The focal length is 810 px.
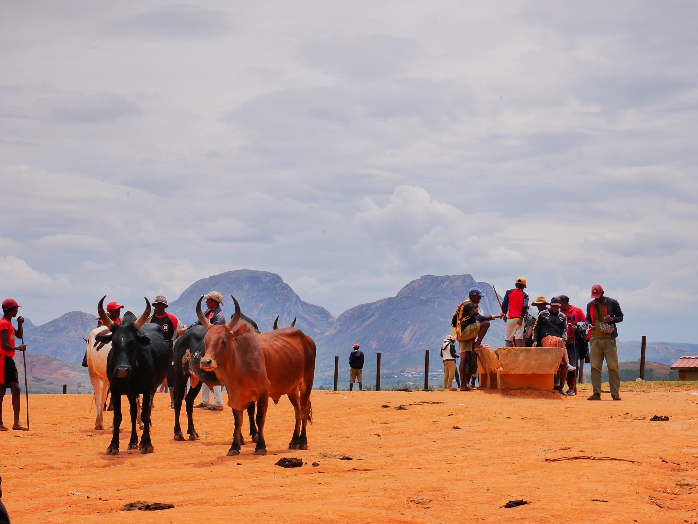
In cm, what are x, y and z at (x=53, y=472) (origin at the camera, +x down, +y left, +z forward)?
(264, 372, 1016)

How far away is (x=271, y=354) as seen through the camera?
11836 mm

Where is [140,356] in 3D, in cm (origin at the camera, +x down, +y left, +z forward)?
(142, 315, 1220)

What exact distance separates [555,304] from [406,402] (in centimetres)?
442

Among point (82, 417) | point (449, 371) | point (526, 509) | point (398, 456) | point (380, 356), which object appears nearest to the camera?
point (526, 509)

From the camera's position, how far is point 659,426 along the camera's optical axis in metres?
12.9

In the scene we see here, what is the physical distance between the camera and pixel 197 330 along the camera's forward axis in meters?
13.1

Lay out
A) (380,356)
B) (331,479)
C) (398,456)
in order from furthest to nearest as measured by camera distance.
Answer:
(380,356) → (398,456) → (331,479)

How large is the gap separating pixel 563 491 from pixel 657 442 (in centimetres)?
333

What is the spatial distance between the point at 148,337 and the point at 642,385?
16782mm

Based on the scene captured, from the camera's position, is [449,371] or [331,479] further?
[449,371]

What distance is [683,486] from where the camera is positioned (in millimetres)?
8438

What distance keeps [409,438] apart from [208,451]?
126 inches

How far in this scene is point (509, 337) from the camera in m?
19.6

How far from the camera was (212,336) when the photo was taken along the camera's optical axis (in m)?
11.4

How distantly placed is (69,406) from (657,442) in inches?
542

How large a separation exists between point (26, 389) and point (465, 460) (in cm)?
826

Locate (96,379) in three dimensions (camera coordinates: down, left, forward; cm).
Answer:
(215, 460, 1477)

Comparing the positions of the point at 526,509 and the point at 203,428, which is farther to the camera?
the point at 203,428

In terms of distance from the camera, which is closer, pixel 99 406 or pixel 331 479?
pixel 331 479

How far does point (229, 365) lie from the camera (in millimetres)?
11367

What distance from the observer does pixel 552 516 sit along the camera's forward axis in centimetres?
703

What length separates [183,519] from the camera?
22.8 ft
